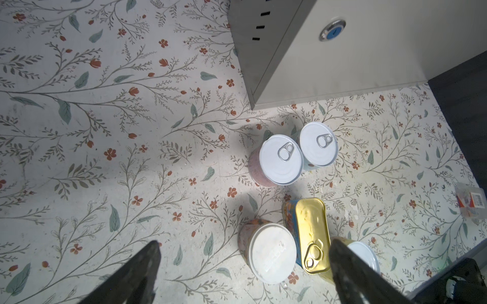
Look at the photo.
In this wrist-cam shot, is the yellow tin at (x=303, y=212) right of the fingers? Return a boolean. Answer: true
Compute the distance from the fingertips to the white lid at (x=273, y=245). No need to be exact. Answer: About 0.14 m straight-line.
By how much should the gripper move forward to bring its tips level with the yellow tin at (x=303, y=212)? No need to be exact. Answer: About 0.14 m, forward only.
